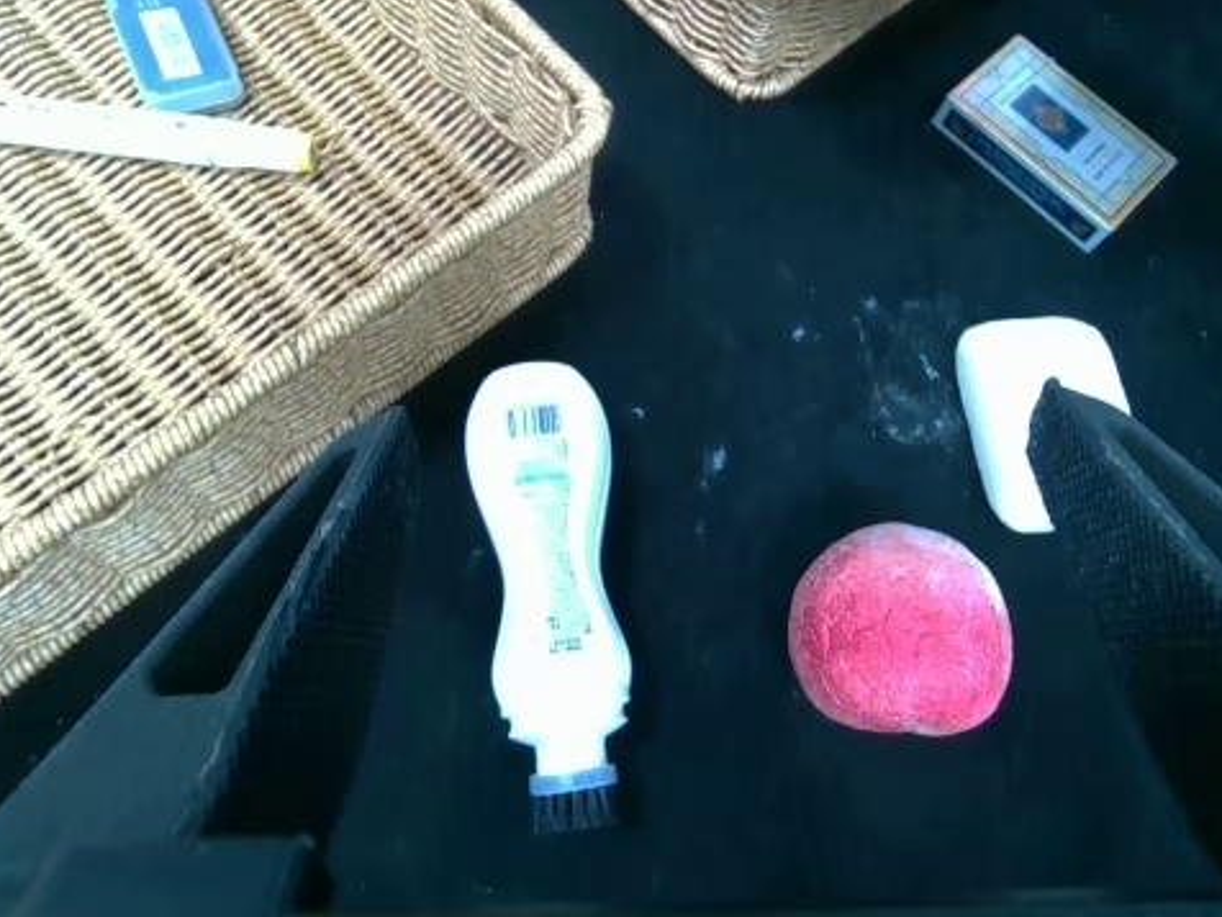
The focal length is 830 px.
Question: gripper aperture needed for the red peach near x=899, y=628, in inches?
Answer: 2.6 in.

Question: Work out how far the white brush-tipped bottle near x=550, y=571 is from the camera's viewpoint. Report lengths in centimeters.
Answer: 25.7 cm.

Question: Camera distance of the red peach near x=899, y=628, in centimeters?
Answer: 23.8 cm.

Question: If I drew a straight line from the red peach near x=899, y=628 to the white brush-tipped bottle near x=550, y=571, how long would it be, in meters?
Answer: 0.105 m.

